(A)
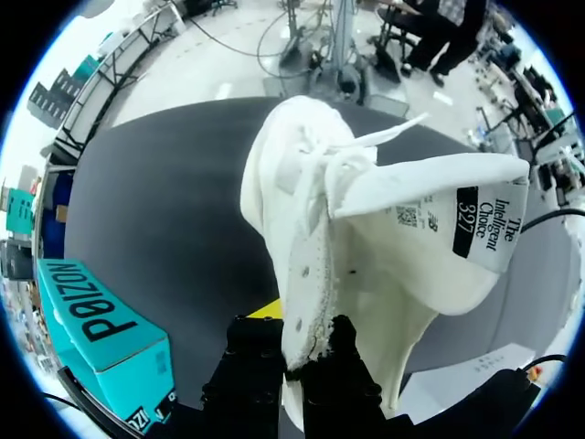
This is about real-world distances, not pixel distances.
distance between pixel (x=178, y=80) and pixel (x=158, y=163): 192 cm
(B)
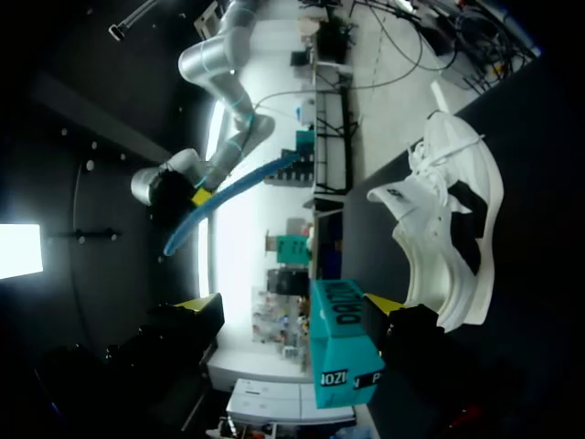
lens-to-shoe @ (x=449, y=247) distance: 14 cm
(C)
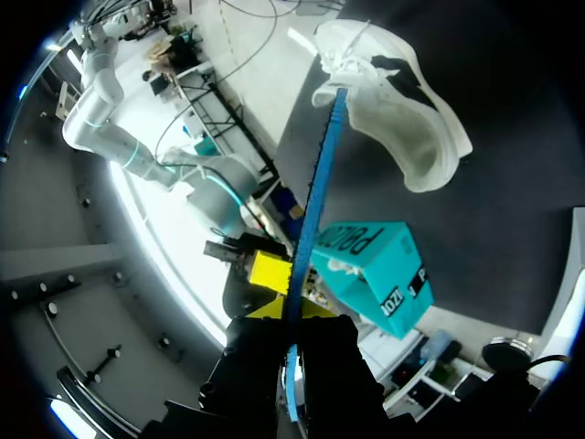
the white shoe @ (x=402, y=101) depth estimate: 15 cm
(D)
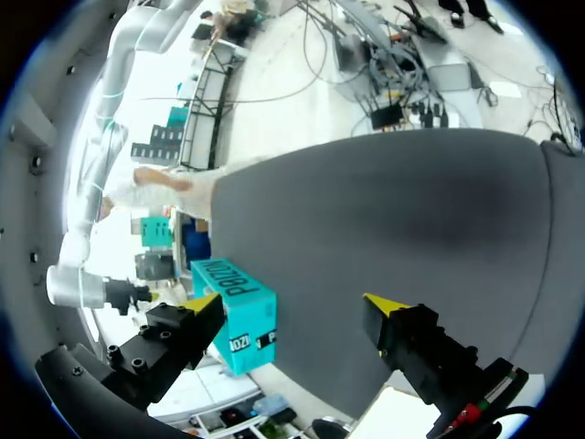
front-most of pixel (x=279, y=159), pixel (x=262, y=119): pixel (x=279, y=159)
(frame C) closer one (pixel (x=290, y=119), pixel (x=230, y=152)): pixel (x=290, y=119)
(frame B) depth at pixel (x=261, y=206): 322 cm
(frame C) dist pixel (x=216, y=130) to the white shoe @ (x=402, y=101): 356 cm
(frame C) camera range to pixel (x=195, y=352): 242 cm
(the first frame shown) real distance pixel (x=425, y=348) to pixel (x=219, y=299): 31 cm
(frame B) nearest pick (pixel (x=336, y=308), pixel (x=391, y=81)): pixel (x=336, y=308)
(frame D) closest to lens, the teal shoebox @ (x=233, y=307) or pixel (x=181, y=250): the teal shoebox @ (x=233, y=307)
